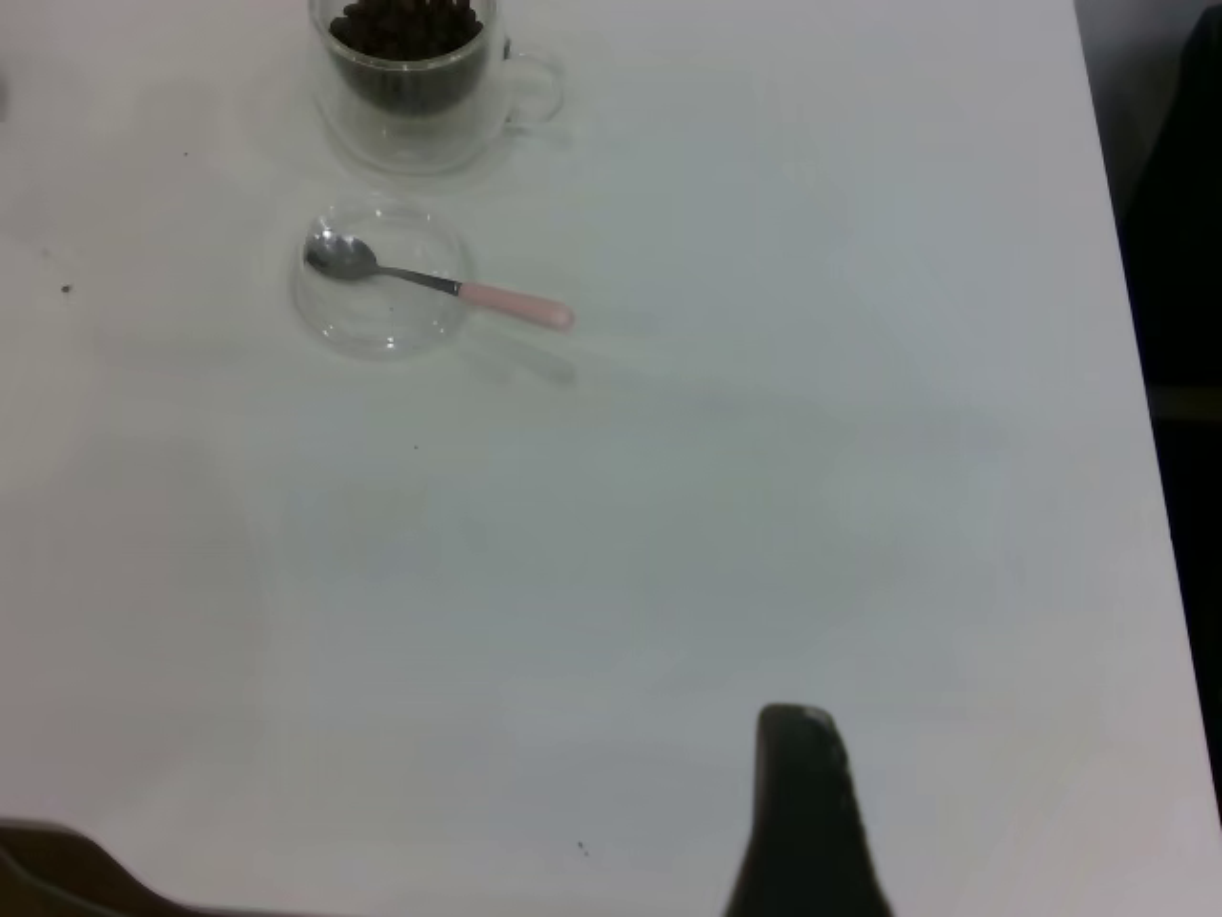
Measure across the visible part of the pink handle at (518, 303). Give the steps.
Physical size ≈ 5.7 cm
Opposite edges: (460, 286), (573, 320)
Apparent size = √((573 - 460)² + (320 - 286)²) = 118 px
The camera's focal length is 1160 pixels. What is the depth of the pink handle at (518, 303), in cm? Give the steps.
Depth = focal length × physical size / apparent size = 1160 × 5.7 / 118 = 56.0 cm
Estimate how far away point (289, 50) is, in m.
0.62
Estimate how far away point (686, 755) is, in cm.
46.0
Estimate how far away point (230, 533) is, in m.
0.49
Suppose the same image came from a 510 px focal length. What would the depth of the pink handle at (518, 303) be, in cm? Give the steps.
Depth = focal length × physical size / apparent size = 510 × 5.7 / 118 = 24.6 cm
